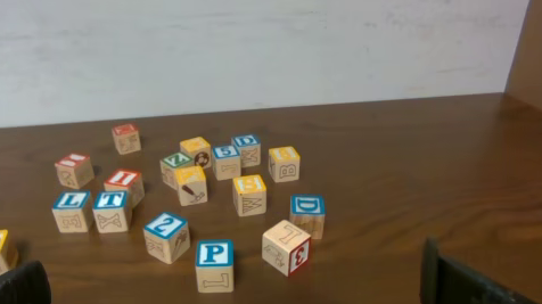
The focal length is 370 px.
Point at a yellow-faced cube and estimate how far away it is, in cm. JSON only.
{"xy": [249, 186], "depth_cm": 37.7}
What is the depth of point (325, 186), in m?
0.42
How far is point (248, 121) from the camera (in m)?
0.58
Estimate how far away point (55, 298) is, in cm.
30.2
